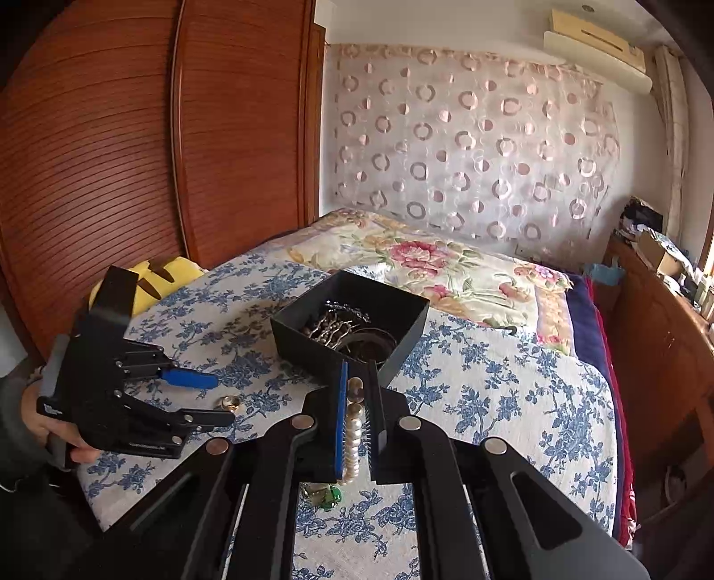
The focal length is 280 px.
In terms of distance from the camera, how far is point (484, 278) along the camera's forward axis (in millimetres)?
1083

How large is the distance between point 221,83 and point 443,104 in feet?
5.106

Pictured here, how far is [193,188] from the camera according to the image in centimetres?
80.5

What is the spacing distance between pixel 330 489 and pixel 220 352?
0.690 ft

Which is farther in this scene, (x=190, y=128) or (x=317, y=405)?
(x=190, y=128)

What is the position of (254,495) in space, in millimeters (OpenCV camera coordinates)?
(-24, 45, 49)

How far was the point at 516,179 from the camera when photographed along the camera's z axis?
1590 millimetres

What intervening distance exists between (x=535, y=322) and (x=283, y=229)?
123.0 centimetres

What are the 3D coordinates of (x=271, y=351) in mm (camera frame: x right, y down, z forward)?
(-100, 60, 313)

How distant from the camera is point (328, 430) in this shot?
3.05 inches

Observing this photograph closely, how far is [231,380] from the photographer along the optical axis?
0.272 meters

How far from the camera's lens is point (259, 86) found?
2.771 feet

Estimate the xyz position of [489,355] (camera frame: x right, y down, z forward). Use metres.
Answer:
(0.167, 0.068, 0.312)

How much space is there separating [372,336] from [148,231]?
2.910ft

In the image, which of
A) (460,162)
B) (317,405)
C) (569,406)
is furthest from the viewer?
(460,162)

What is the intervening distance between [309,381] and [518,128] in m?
2.067

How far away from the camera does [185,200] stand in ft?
2.597

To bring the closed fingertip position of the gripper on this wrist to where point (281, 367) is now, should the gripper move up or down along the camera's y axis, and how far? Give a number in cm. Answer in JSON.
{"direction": "down", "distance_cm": 3.8}

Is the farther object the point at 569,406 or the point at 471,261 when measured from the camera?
the point at 471,261

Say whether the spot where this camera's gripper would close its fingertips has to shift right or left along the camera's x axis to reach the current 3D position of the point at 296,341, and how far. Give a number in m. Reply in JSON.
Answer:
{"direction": "left", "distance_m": 0.059}

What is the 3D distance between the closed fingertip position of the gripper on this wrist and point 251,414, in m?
0.169

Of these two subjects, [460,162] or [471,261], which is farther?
[460,162]

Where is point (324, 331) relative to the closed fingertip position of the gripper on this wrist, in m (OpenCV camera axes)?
(-0.039, -0.001, 0.196)

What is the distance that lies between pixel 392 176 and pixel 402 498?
2.198 metres

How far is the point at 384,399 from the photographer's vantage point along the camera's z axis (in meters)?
0.093

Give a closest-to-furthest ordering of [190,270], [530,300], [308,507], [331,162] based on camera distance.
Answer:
[308,507]
[190,270]
[530,300]
[331,162]

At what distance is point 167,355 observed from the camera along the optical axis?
291 mm
